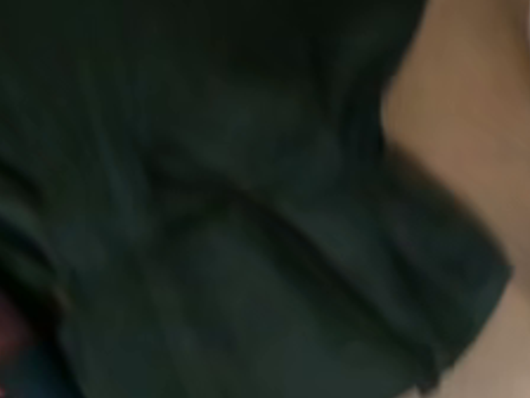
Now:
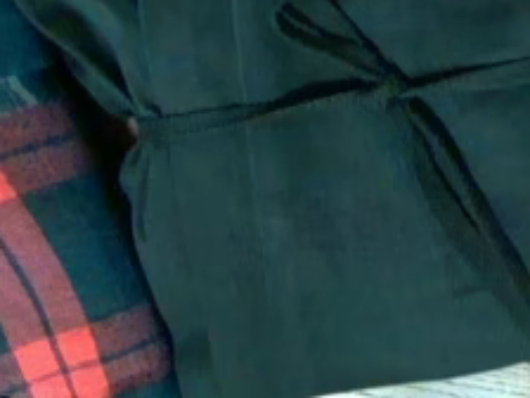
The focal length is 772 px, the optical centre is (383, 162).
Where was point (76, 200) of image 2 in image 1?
[27, 367]
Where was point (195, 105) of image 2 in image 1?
[99, 260]
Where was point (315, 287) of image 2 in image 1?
[227, 377]
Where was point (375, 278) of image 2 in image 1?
[270, 356]
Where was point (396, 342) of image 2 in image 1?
out of view
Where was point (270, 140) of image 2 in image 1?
[165, 272]
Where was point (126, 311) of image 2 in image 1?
out of view
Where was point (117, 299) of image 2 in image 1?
out of view
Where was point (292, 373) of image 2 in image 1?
out of view
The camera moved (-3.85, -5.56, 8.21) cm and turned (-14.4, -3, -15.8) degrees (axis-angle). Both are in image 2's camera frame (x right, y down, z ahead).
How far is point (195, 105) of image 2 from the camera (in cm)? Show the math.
In image 1: (99, 260)
Lens distortion: small
Corrected for the turn = (99, 260) rotated by (14.4, 3, 15.8) degrees = (152, -8)
Parallax in y = -8 - 105 = -113 px
Pixels from centre = -8 - 162 = -170 px
Depth = (focal length * move down - pixels from centre * move ahead) / parallax = (772 * (-5.56) - (-170) * 8.21) / (-113) = (-4292.32 - (-1395.7)) / (-113) = -2896.62 / (-113) = 25.6 cm
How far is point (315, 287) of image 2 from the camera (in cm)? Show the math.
In image 1: (227, 377)
Lens distortion: small
Corrected for the turn = (227, 377) rotated by (14.4, 3, 15.8) degrees = (248, 136)
Parallax in y = 136 - 287 = -151 px
Pixels from centre = 136 - 162 = -26 px
Depth = (focal length * move down - pixels from centre * move ahead) / parallax = (772 * (-5.56) - (-26) * 8.21) / (-151) = (-4292.32 - (-213.46)) / (-151) = -4078.86 / (-151) = 27.0 cm
